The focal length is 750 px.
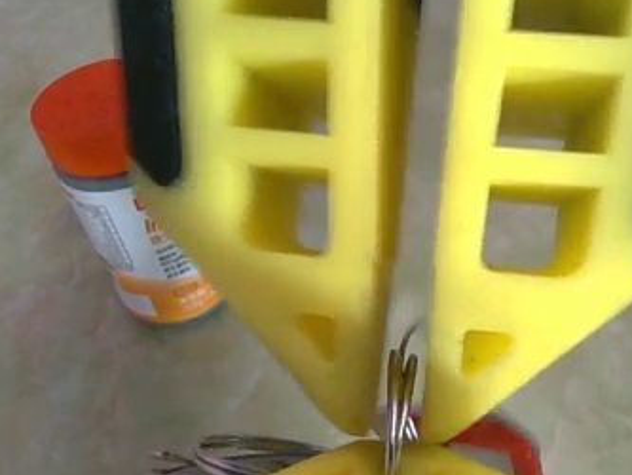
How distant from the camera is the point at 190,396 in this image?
311mm

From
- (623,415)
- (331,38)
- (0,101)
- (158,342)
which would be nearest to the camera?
(331,38)

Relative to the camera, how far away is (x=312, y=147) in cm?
7.4

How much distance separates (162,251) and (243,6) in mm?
237

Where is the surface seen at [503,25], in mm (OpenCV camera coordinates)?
(17, -19, 65)

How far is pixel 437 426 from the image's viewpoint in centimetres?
8.3

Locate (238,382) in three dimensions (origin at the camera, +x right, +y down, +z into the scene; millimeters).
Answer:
(-31, 59, 312)

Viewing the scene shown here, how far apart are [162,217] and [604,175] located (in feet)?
0.148

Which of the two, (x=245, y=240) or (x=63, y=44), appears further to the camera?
(x=63, y=44)

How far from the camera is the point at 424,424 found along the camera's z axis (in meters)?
0.084

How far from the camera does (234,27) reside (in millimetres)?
71

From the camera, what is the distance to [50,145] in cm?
27.2

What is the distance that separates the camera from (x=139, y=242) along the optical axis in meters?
0.298

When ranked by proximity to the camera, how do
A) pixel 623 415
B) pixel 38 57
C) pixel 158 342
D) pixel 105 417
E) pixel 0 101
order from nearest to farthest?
pixel 623 415
pixel 105 417
pixel 158 342
pixel 0 101
pixel 38 57

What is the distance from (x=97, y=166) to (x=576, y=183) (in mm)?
228

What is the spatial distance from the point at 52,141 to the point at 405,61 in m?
0.205

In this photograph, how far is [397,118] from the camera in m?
0.090

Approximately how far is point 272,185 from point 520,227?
27.2 centimetres

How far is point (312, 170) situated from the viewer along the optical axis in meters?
0.077

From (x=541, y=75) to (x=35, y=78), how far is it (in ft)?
1.671

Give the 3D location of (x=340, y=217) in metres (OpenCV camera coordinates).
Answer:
(0.003, -0.002, 0.076)

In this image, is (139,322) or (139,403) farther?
(139,322)
